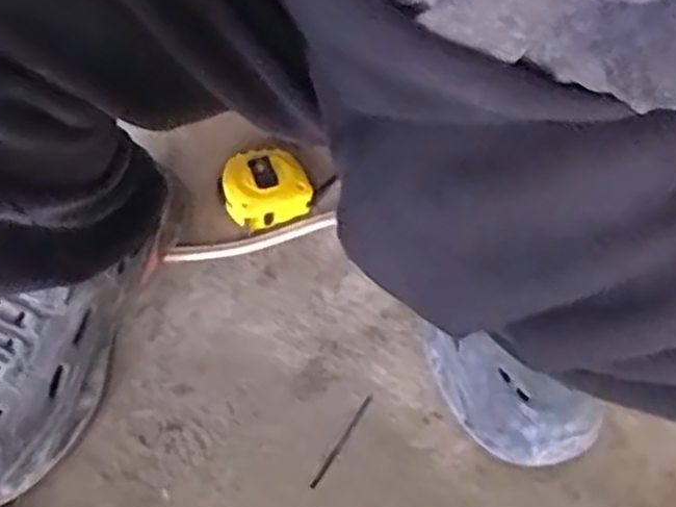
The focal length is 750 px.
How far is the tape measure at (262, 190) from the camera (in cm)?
59.0
